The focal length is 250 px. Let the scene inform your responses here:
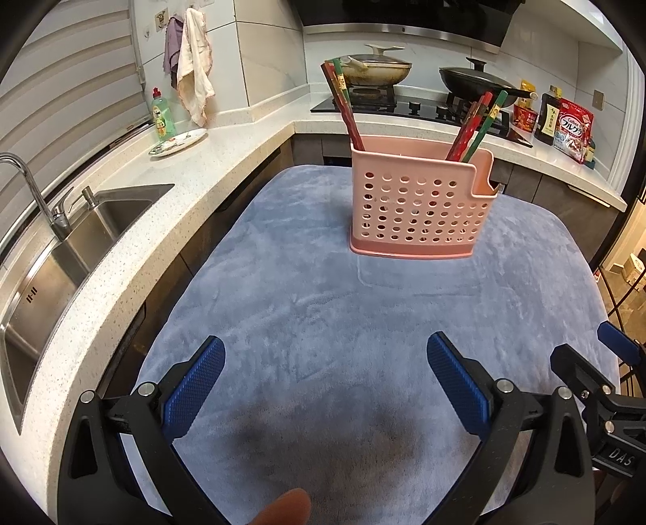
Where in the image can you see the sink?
[81,238]

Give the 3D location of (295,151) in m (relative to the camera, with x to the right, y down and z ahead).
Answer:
(-0.089, -0.344, 0.717)

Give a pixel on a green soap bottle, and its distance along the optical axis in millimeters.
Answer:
(162, 114), 631 millimeters

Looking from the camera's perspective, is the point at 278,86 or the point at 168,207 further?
the point at 278,86

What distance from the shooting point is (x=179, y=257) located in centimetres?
35.1

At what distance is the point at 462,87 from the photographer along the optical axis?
1.912 feet

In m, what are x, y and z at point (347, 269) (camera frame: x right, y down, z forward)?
(0.030, 0.009, 0.316)

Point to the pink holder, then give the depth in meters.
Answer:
(420, 201), 0.262 meters

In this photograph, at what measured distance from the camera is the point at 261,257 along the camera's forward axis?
337mm

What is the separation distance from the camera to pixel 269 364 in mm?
234

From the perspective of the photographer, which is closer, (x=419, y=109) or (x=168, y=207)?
(x=168, y=207)

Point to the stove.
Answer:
(403,105)

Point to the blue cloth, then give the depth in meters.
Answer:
[306,306], 0.280 meters

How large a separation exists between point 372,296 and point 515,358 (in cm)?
19.8

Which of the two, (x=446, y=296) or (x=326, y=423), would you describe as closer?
(x=326, y=423)

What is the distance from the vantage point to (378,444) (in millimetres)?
175

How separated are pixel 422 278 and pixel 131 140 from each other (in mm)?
1010

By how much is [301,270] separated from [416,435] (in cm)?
23.4

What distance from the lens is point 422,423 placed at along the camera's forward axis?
18.3cm

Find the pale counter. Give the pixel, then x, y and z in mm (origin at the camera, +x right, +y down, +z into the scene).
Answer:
[194,177], at (-257, -168, 423)

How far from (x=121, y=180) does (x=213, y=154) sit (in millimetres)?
338

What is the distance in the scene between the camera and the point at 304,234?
14.37 inches

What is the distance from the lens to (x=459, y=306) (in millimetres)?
267
